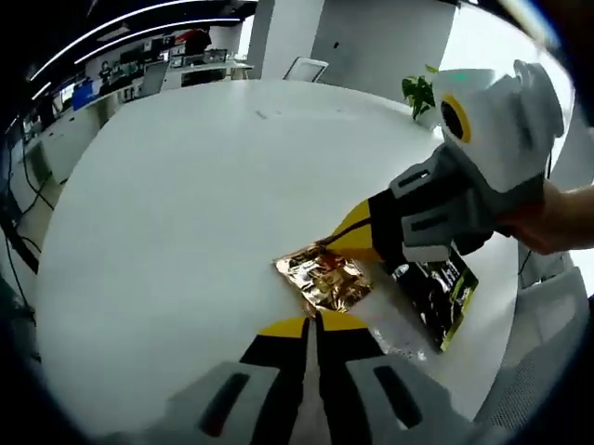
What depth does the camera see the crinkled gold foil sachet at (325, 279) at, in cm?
15.1 centimetres or so.
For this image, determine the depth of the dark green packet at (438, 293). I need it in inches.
It's about 5.8 inches away.
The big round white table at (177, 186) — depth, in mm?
Close to 197 millimetres.
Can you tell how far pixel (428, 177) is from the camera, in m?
Maybe 0.119 metres.
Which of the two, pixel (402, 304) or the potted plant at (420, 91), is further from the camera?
The potted plant at (420, 91) is more distant.
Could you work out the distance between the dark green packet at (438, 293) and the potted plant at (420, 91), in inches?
Around 38.4 inches.
